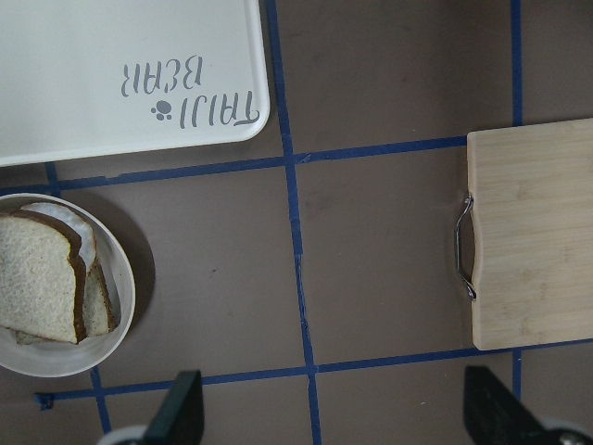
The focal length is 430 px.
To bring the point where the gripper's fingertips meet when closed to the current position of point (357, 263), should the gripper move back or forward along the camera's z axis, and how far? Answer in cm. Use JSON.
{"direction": "forward", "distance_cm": 30.3}

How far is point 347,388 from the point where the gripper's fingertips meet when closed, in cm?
36.2

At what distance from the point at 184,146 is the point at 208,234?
94 millimetres

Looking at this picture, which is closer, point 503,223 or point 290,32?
point 290,32

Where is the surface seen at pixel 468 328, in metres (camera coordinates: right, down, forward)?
(0.186, 0.122, 0.480)

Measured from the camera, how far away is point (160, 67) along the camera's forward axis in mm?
417

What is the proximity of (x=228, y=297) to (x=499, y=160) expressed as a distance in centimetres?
31.6

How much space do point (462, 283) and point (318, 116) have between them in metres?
0.238

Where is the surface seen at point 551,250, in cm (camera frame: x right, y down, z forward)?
(26.2, 3.3, 44.9)

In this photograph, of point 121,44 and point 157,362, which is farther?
point 157,362

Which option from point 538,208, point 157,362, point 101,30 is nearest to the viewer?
point 101,30

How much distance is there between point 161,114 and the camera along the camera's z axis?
0.425 meters

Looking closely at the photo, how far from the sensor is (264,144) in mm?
435

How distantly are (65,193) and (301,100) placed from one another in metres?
0.262

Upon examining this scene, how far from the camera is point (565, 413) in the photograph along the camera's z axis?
50.4 centimetres

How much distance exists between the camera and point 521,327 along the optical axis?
0.466 metres

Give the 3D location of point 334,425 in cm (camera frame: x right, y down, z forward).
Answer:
(3.8, 24.2, 50.2)

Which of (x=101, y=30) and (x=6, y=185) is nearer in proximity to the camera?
(x=101, y=30)

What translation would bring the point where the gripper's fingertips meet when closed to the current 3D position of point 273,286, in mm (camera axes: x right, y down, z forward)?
(-42, 12, 306)

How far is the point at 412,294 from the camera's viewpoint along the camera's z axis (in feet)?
1.544

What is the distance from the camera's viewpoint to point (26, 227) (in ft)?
1.303

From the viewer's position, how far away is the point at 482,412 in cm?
13.2

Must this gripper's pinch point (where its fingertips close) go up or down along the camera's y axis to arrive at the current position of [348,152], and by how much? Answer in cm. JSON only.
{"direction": "up", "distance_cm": 12.9}

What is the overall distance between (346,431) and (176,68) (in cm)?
44.2

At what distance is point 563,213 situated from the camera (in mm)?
442

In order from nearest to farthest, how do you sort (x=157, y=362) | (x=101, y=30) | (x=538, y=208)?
(x=101, y=30), (x=538, y=208), (x=157, y=362)

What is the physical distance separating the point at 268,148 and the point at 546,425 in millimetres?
460
